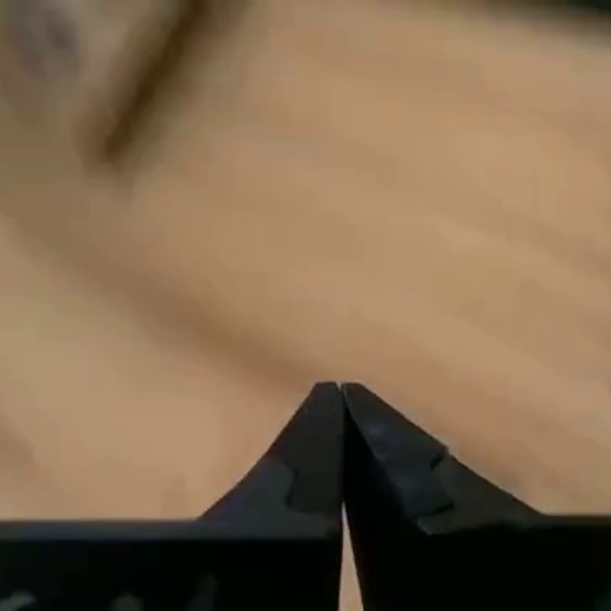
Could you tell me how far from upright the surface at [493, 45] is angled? 90°.
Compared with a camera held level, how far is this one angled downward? 70°.
